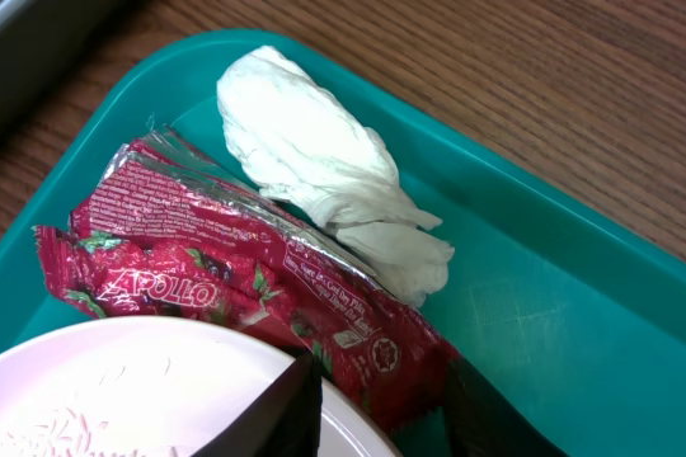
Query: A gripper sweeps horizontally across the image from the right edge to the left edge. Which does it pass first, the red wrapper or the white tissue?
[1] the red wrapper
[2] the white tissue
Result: 2
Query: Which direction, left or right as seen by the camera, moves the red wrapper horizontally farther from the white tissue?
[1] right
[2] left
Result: 2
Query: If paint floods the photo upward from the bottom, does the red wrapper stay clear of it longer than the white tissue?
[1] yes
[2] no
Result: 2
